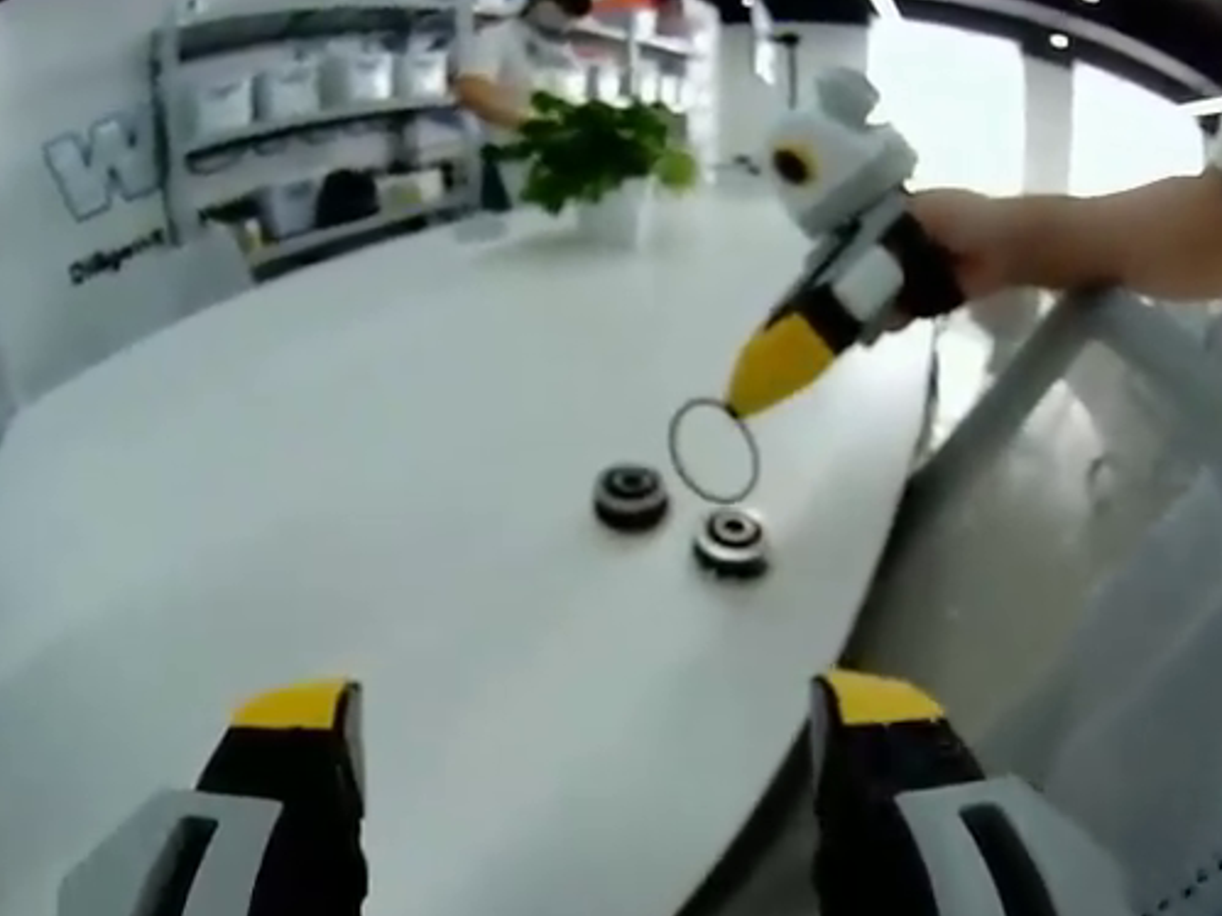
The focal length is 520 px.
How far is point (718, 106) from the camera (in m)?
4.091
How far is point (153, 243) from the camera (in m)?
1.710
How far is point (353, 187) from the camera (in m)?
1.963
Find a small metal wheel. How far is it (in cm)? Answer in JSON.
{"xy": [633, 491], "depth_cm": 28.6}
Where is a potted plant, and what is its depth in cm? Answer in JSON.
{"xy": [593, 157], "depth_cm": 78.9}
